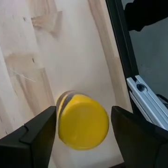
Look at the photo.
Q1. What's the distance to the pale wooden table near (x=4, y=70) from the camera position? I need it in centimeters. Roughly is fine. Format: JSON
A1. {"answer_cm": 17}

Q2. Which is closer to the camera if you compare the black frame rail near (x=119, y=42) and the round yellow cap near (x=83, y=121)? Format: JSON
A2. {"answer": "round yellow cap"}

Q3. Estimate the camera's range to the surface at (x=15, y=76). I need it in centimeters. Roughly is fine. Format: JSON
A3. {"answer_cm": 18}

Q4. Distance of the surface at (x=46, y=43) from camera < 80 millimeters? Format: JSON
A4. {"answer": false}

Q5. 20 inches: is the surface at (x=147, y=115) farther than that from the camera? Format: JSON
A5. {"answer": false}

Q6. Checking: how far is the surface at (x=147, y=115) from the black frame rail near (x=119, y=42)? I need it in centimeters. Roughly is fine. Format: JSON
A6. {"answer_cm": 10}

